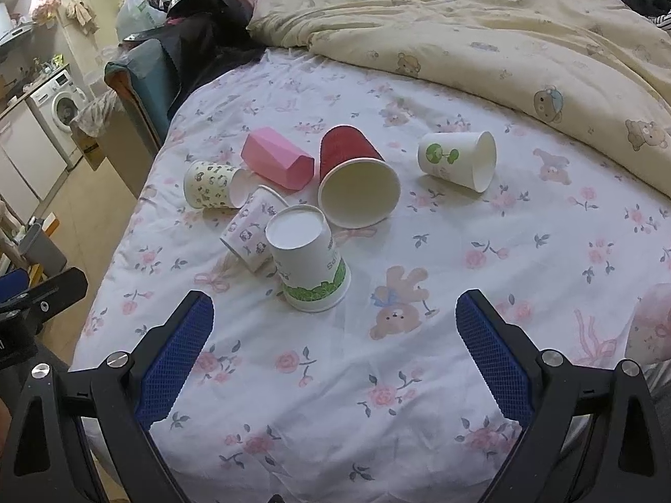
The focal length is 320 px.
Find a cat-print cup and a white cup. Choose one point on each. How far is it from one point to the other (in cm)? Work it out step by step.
Cat-print cup: at (245, 238), depth ≈ 30.1 cm
White cup: at (314, 271), depth ≈ 25.9 cm
Offset in the image plane ≈ 7.4 cm
Depth offset = 30.1 - 25.9 = 4.2 cm
Distance = √(offset in the image plane² + depth offset²) = √(7.4² + 4.2²) = 8.5 cm
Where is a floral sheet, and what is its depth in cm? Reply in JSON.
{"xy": [345, 411], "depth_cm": 19.9}
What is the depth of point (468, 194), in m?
0.35
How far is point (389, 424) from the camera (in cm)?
18.4
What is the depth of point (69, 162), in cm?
200.6
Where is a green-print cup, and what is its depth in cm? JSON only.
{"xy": [462, 158], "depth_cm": 32.0}
